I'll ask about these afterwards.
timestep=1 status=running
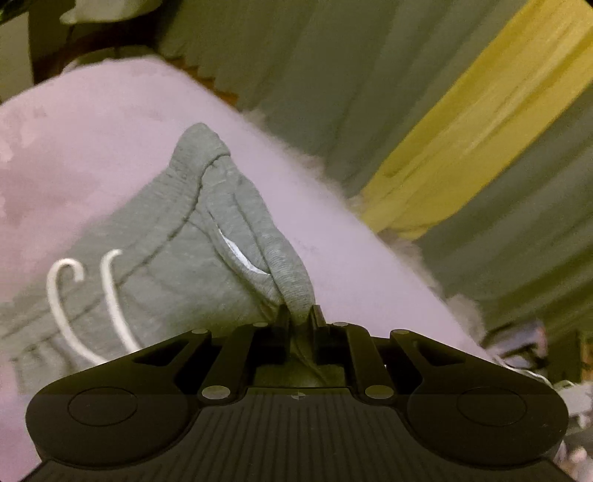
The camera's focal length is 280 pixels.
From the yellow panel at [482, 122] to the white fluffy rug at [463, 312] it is 35.6 inches.
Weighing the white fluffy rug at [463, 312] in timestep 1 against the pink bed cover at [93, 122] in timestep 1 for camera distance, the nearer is the pink bed cover.
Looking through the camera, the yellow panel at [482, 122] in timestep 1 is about 26.3 inches away.
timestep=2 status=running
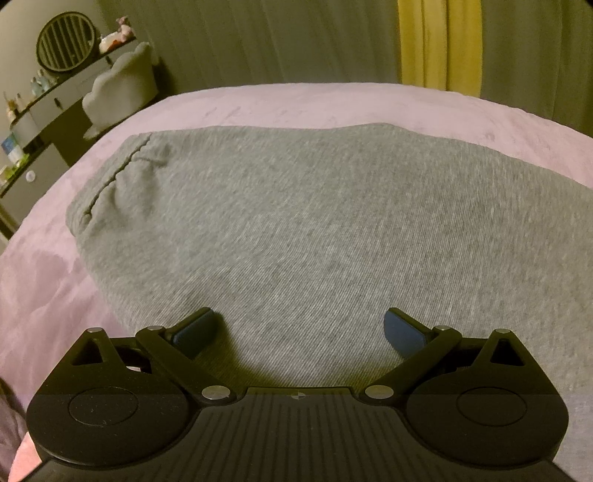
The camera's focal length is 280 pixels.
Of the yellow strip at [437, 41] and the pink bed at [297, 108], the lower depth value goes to the pink bed.
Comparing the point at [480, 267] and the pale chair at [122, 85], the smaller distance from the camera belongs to the point at [480, 267].
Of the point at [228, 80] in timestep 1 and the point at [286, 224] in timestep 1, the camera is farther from the point at [228, 80] in timestep 1.
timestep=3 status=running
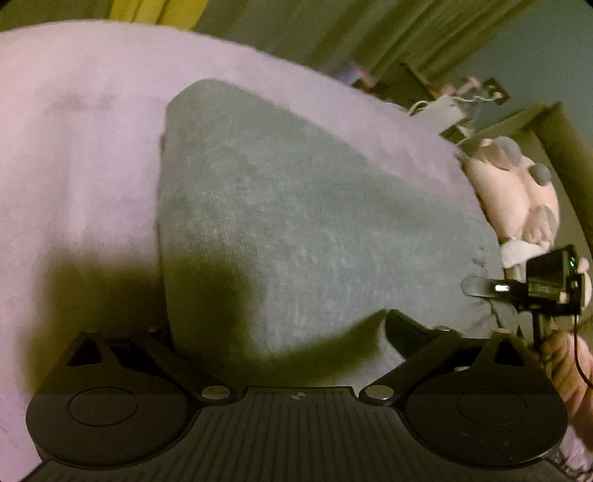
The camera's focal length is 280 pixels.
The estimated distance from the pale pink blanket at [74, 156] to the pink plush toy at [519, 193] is 32.2 inches.
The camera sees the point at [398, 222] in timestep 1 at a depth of 44.6 inches.
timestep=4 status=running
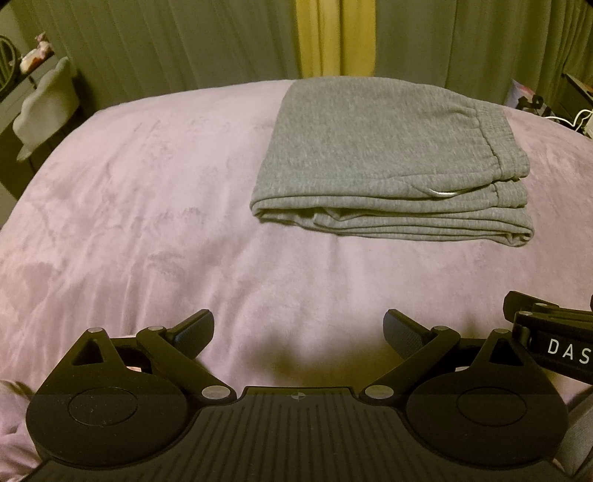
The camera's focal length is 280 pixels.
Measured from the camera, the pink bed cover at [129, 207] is 14.1 inches away.
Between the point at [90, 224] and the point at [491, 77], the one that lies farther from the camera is the point at [491, 77].
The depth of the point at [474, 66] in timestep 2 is 27.4 inches.
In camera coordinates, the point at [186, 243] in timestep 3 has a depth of 4.1 inches.
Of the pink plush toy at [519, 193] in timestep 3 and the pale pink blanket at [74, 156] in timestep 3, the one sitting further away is the pink plush toy.
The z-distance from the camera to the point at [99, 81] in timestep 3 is 6.0 inches.
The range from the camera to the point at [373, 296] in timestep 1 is 14.9 inches.
